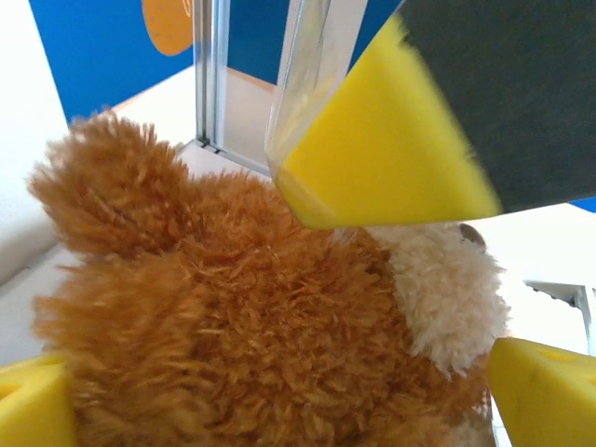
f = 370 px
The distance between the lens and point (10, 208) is 41.4 centimetres.
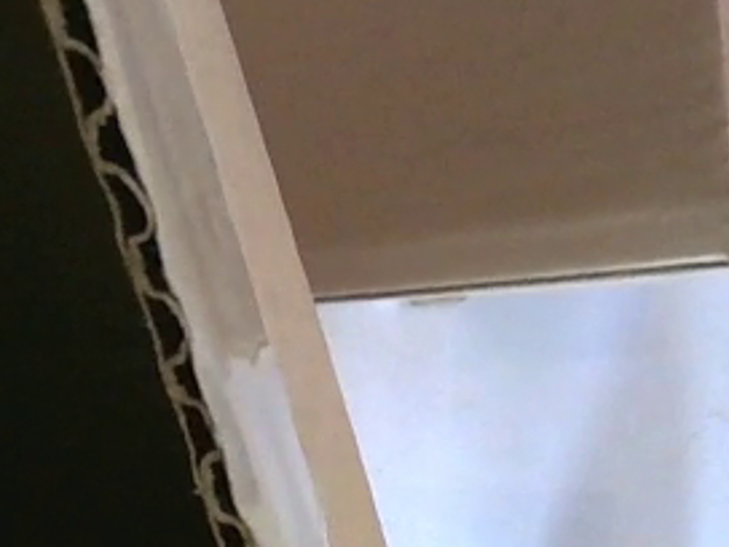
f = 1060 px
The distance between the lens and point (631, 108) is 24.4 centimetres.
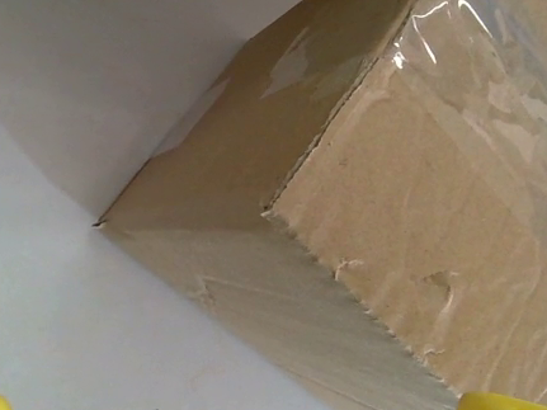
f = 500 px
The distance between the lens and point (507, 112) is 12.8 centimetres.
